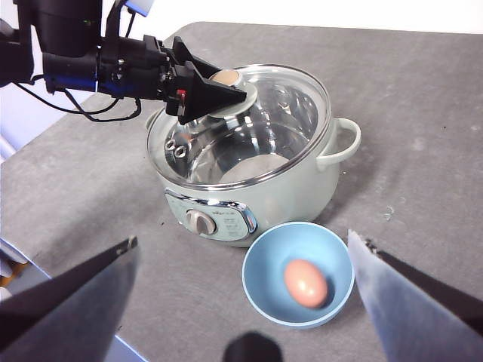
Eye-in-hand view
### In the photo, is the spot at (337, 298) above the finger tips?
no

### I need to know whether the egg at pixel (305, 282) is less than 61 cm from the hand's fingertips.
yes

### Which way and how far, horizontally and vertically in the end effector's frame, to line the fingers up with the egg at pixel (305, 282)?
6.3 cm to the right; 16.4 cm down

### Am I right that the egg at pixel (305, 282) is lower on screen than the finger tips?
yes

